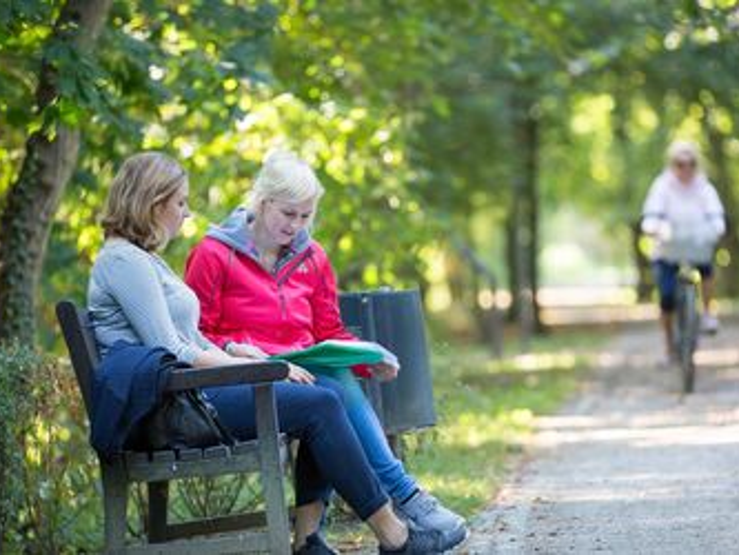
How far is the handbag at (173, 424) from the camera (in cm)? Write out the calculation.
Edge pixels: (127, 447), (232, 440)
Real size ≈ 36.3 cm
Size in the image = √((232 − 127)² + (447 − 440)²) = 105 px
Focal length ≈ 3560 px
Depth = focal length × real size ÷ size in the image = 3560 × 36.3 ÷ 105 = 1230.7 cm
